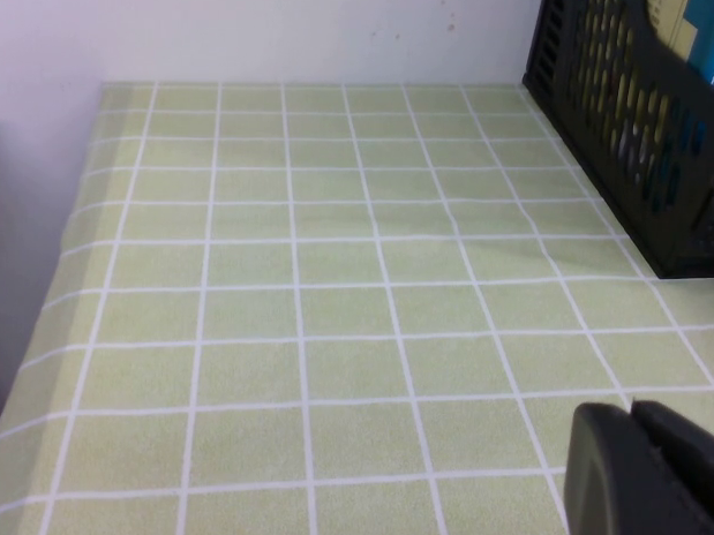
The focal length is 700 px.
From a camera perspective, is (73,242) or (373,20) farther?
(373,20)

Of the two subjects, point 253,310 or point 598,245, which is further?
point 598,245

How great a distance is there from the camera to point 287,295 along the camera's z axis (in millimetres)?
371

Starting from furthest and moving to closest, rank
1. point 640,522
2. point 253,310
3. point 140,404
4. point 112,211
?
point 112,211 > point 253,310 > point 140,404 > point 640,522

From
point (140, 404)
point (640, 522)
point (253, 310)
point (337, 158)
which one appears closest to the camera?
point (640, 522)

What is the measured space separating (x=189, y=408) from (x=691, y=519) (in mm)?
256

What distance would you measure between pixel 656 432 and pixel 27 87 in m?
0.571

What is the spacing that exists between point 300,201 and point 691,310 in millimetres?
235

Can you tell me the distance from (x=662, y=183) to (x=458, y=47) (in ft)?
0.807

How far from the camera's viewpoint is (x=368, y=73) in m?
0.593

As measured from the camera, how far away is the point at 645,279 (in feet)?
1.322

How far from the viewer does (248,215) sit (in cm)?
42.8

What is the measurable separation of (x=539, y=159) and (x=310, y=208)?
0.588 ft

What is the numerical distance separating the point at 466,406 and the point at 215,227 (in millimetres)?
187

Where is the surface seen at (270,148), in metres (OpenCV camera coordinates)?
(-0.061, -0.084, 0.496)

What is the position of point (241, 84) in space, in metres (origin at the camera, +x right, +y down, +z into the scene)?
(-0.094, -0.149, 0.576)

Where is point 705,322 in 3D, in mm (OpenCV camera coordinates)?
(186, 29, 377)

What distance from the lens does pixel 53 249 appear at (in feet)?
2.153

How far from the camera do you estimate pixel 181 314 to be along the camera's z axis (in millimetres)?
355

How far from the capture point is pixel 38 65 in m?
0.549

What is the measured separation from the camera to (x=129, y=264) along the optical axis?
383 millimetres

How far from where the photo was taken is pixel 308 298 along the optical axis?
0.371 metres

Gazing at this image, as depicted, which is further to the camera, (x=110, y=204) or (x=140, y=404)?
(x=110, y=204)
